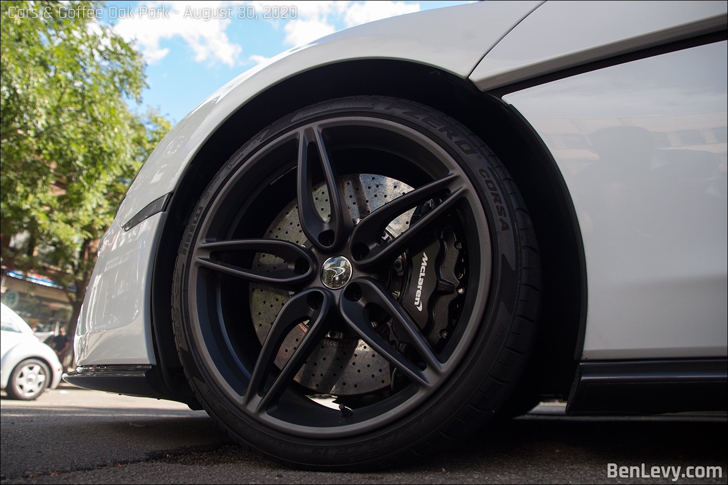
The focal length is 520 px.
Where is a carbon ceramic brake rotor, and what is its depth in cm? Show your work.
Location: (333, 351)
Endpoints: (317, 392), (341, 176)
Span in pixels = √((341 - 317)² + (392 - 176)²) = 217 px
Real span ≈ 40.7 cm
Depth = focal length × real span / span in pixels = 520 × 40.7 / 217 = 97.5 cm
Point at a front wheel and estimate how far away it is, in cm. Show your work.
Location: (356, 286)
Endpoints: (239, 441), (472, 134)
Span in pixels = √((472 - 239)² + (441 - 134)²) = 385 px
Real span ≈ 63.7 cm
Depth = focal length × real span / span in pixels = 520 × 63.7 / 385 = 86.0 cm
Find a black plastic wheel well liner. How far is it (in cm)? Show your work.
Location: (460, 109)
Endpoints: (196, 156), (577, 225)
Span in pixels = √((577 - 196)² + (225 - 156)²) = 387 px
Real span ≈ 65.5 cm
Depth = focal length × real span / span in pixels = 520 × 65.5 / 387 = 88.0 cm
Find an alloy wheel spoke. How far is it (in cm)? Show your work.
Location: (307, 195)
Endpoints: (308, 127), (329, 248)
Span in pixels = √((329 - 308)² + (248 - 127)²) = 123 px
Real span ≈ 20.8 cm
Depth = focal length × real span / span in pixels = 520 × 20.8 / 123 = 87.9 cm
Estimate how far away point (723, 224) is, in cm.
67.8
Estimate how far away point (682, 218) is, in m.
0.689
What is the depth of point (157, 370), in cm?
91.2
